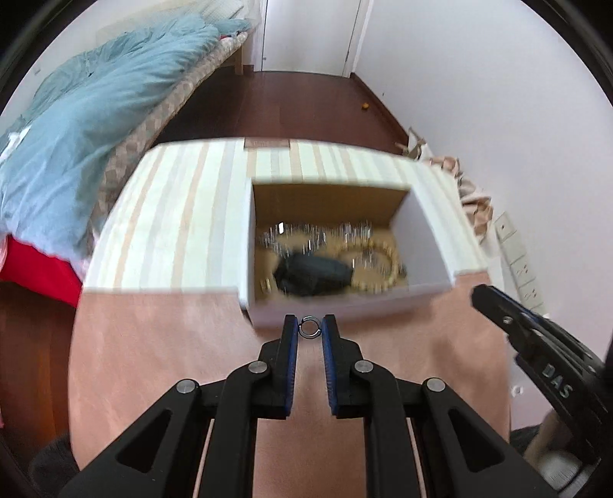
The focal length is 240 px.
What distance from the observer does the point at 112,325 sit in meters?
0.18

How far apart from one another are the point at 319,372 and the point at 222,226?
189 millimetres

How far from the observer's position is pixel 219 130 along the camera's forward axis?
3.500ft

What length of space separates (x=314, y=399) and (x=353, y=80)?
98.08 inches

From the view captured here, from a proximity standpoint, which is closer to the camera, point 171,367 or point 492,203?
point 171,367

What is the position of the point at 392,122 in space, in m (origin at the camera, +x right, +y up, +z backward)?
(0.556, 0.907, -1.291)

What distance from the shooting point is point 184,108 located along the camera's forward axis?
117.9cm

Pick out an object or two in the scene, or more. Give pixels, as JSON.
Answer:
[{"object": "small ring", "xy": [309, 328]}]

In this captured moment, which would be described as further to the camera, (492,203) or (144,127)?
(492,203)

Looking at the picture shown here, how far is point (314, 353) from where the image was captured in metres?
0.21

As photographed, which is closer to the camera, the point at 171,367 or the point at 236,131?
the point at 171,367

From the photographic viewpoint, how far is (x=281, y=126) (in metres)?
1.14

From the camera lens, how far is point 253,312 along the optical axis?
16.4cm

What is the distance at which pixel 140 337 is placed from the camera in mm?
183

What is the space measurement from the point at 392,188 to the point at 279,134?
1.07 metres

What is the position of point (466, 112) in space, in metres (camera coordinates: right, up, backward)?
(0.672, 0.625, -0.679)

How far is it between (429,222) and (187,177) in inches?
12.32

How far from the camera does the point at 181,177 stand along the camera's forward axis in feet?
0.94
